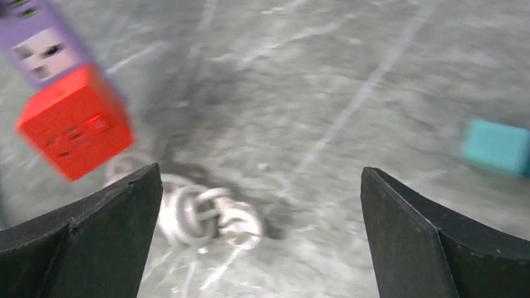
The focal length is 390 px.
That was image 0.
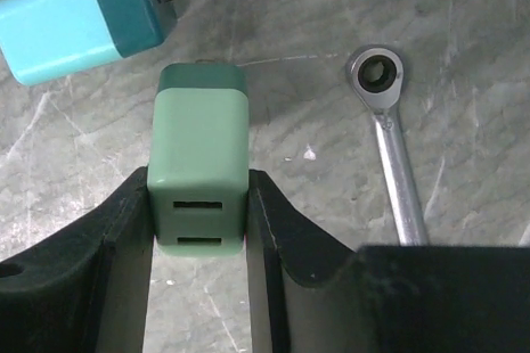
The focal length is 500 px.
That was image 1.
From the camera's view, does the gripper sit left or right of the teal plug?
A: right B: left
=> A: right
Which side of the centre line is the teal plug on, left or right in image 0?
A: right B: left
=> A: right
